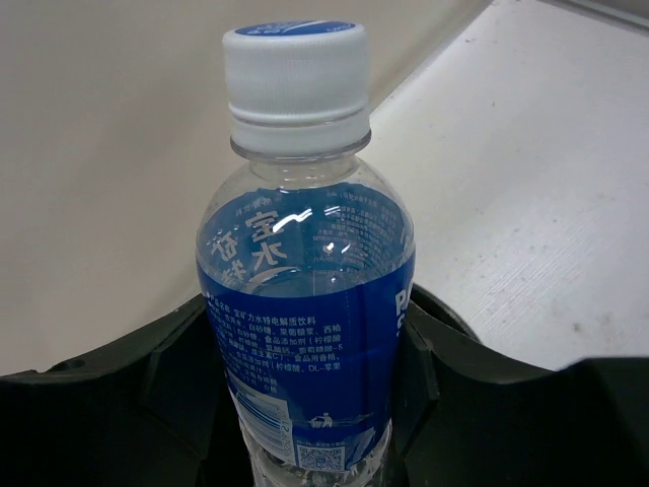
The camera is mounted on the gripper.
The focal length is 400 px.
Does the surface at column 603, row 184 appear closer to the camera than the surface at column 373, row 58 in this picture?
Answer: yes
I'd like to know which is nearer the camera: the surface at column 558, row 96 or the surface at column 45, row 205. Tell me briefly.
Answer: The surface at column 45, row 205, I think.
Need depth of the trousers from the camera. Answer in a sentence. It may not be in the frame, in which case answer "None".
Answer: None
